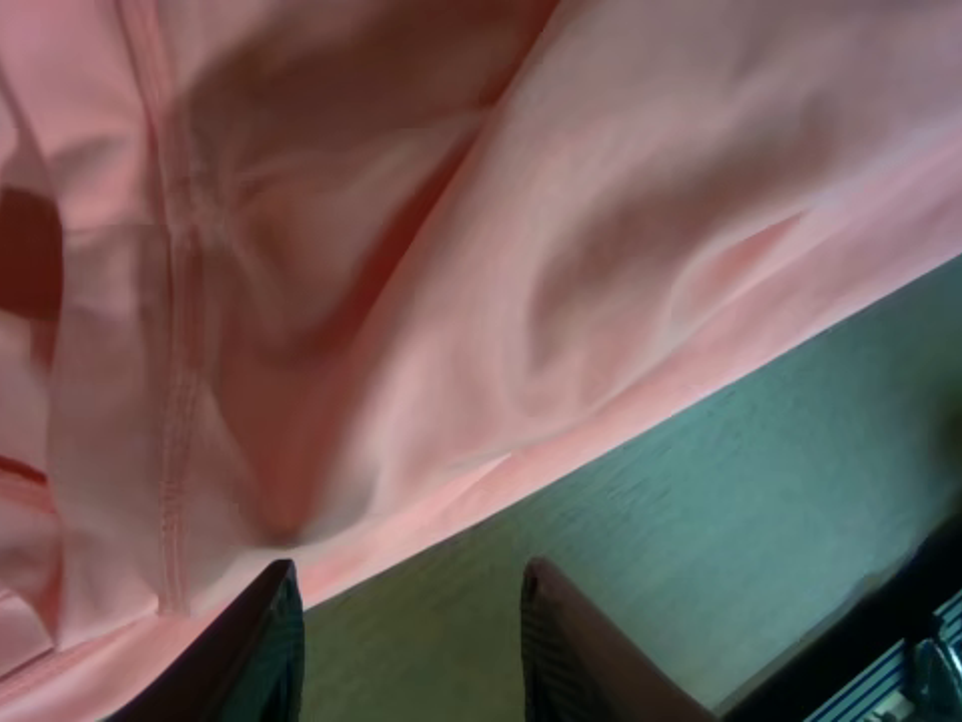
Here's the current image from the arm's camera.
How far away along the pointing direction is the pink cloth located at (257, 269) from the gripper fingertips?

41 mm

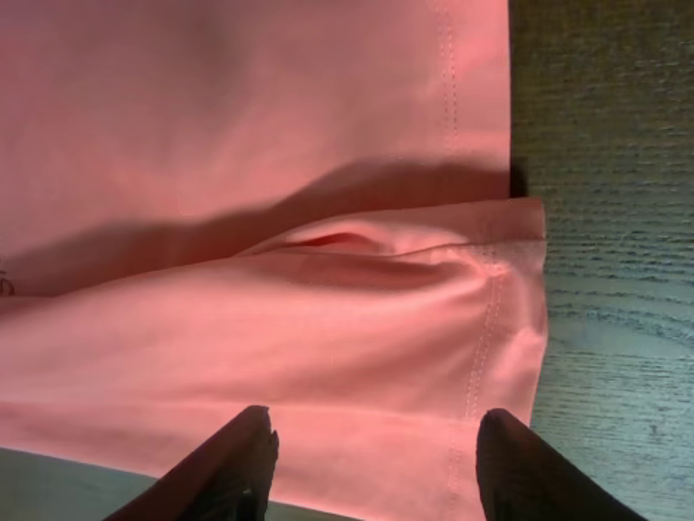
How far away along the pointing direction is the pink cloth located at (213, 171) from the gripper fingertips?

82 mm

